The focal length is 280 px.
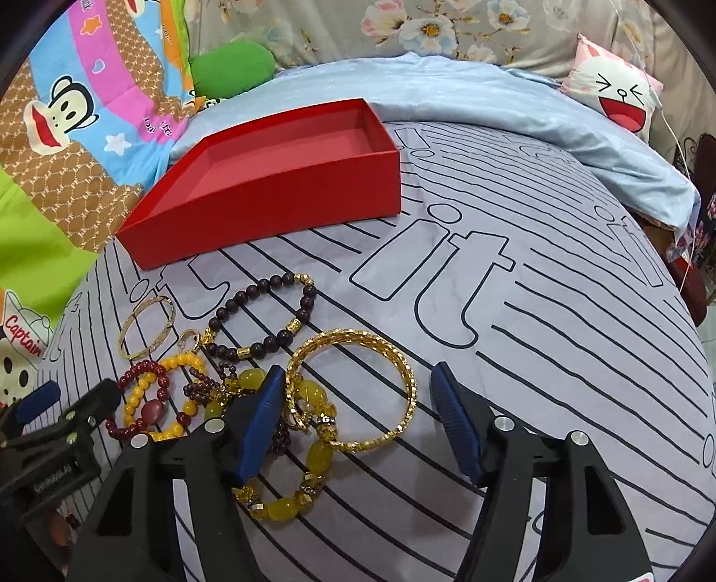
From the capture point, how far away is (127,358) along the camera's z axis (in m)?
0.147

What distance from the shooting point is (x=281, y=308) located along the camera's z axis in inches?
6.19

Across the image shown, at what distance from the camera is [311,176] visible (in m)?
0.162

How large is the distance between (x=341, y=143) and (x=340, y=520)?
358 millimetres

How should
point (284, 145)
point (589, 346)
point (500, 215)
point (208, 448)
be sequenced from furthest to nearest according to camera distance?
1. point (284, 145)
2. point (500, 215)
3. point (589, 346)
4. point (208, 448)

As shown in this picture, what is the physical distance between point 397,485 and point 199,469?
7.7 cm

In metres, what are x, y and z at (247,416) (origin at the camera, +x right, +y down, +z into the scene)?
(-0.036, 0.037, 0.080)

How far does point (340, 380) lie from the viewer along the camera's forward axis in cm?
12.8

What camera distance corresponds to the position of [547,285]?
0.468 ft

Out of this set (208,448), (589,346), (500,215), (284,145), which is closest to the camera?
(208,448)

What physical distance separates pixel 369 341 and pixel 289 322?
45 mm

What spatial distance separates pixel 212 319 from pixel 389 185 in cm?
14.2

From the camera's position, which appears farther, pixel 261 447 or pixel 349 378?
pixel 349 378

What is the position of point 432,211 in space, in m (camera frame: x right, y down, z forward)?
(0.055, -0.067, 0.195)

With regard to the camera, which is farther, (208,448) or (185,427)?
(185,427)

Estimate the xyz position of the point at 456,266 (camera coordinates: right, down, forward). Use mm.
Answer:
(59, -21, 161)

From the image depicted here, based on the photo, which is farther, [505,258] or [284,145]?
[284,145]

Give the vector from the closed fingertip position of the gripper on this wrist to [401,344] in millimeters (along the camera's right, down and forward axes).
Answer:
(19, -15, 6)

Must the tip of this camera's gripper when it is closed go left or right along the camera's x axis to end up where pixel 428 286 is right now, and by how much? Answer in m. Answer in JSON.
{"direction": "right", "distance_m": 0.038}

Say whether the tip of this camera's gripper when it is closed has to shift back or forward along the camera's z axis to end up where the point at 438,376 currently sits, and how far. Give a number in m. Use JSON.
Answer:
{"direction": "back", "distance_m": 0.021}

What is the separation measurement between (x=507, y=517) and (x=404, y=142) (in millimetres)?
346

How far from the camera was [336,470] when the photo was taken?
102 mm

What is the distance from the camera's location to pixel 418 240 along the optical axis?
17.8 centimetres

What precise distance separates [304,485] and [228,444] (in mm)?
45

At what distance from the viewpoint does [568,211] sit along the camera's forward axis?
18.5cm

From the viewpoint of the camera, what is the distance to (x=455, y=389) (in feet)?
0.307

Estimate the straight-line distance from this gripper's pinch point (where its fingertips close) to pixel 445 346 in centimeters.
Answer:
4.4
